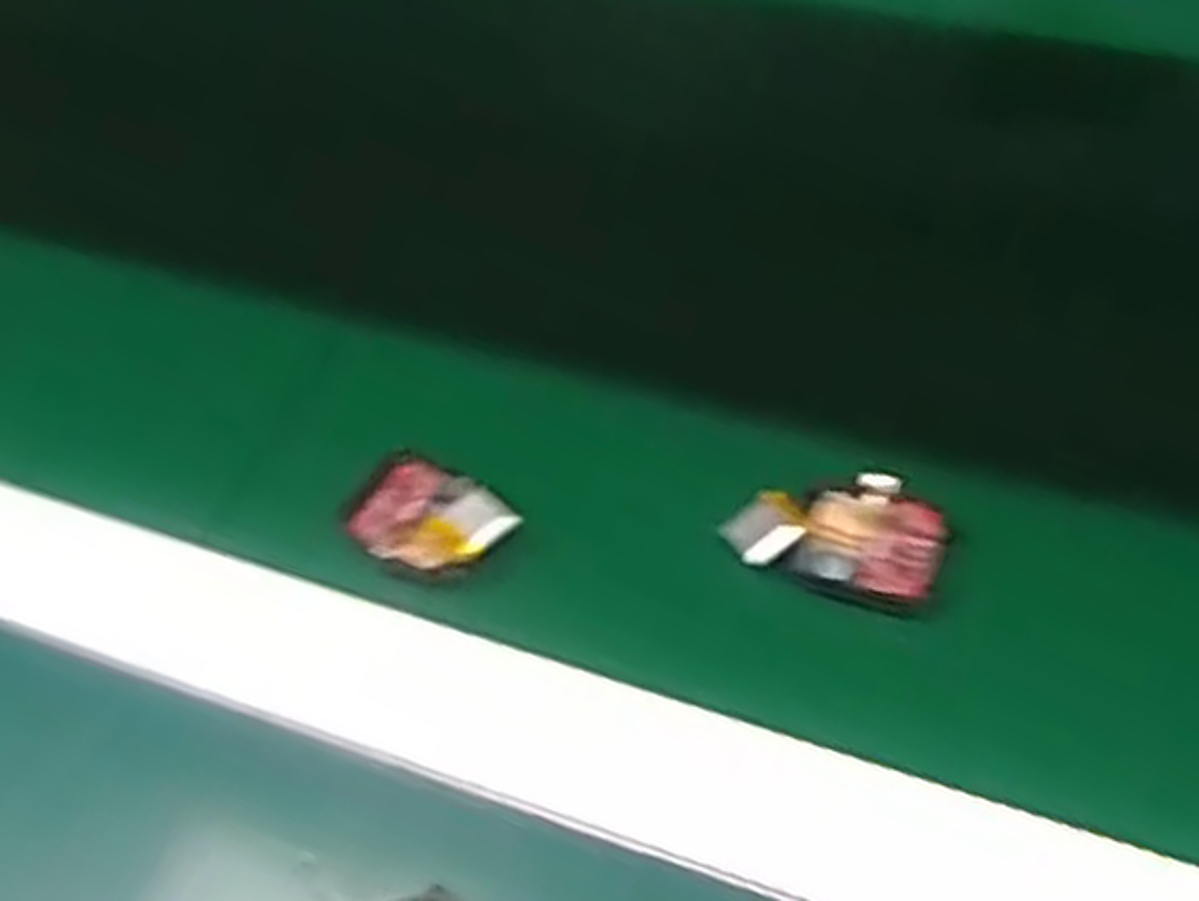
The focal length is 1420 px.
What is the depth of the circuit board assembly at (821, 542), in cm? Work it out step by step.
Opposite edges: (727, 519), (936, 585)
True size ≈ 6.4 cm
Apparent size = √((936 − 727)² + (585 − 519)²) = 219 px
Depth = focal length × true size ÷ apparent size = 1420 × 6.4 ÷ 219 = 41.5 cm
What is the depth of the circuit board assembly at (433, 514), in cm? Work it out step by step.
Opposite edges: (362, 487), (491, 552)
True size ≈ 4.3 cm
Apparent size = √((491 − 362)² + (552 − 487)²) = 144 px
Depth = focal length × true size ÷ apparent size = 1420 × 4.3 ÷ 144 = 42.4 cm
